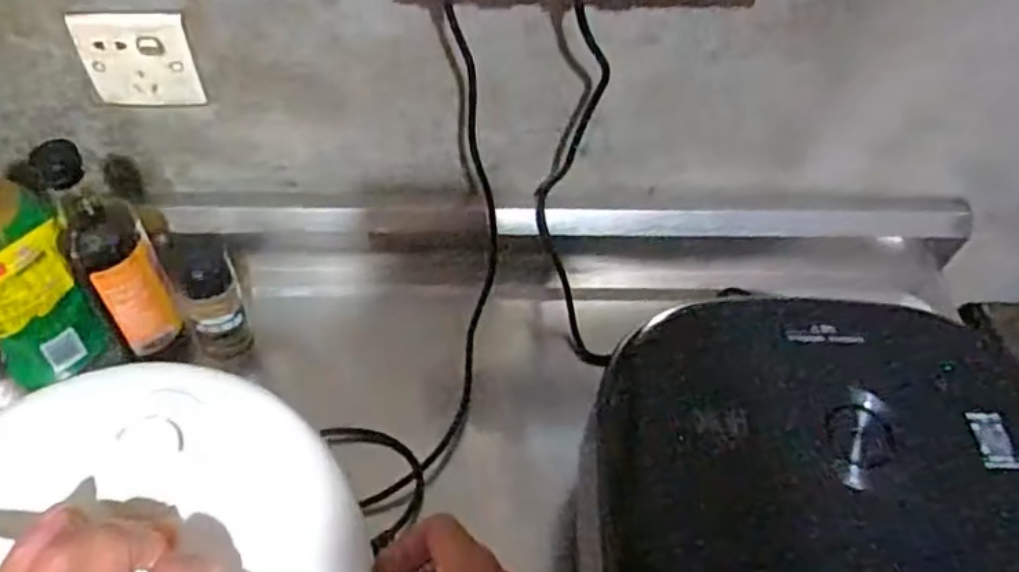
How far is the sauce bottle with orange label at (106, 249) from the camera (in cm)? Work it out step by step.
Edge pixels: (50, 139), (178, 359)
Physical size ≈ 20.3 cm
Size in the image = √((178 - 50)² + (359 - 139)²) = 255 px
Focal length ≈ 780 px
Depth = focal length × physical size / size in the image = 780 × 20.3 / 255 = 62.1 cm
